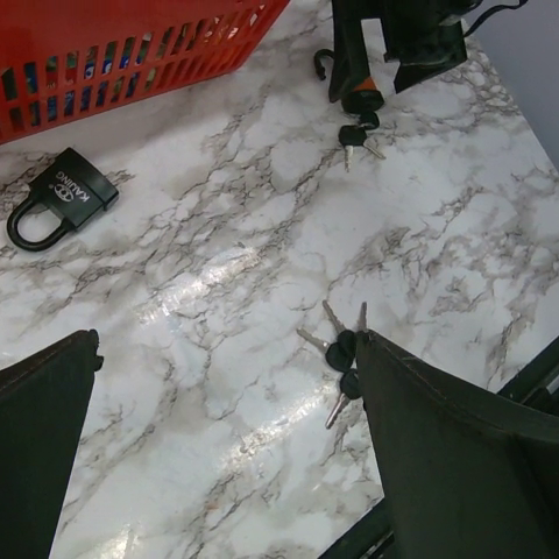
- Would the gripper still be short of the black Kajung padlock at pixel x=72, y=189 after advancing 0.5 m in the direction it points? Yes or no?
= No.
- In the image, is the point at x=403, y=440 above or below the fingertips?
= Below.
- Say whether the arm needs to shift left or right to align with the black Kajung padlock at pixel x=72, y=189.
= left
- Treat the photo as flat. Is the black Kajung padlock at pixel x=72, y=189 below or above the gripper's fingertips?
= Above.
